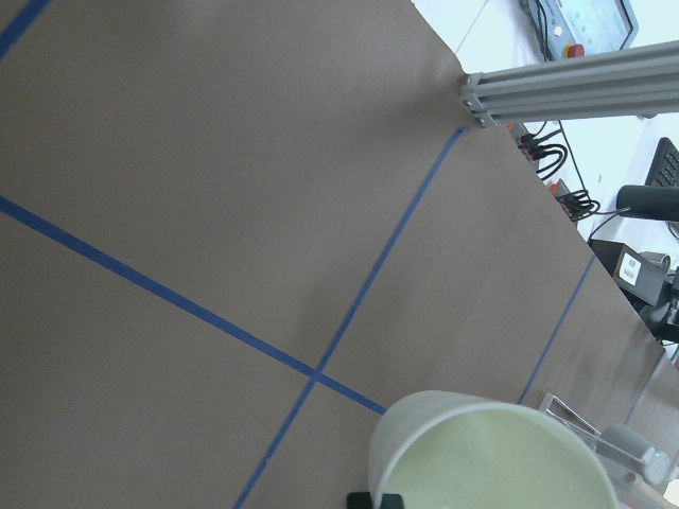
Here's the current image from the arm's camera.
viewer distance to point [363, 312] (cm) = 57.1
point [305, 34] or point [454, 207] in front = point [305, 34]
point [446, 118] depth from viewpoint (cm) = 59.4
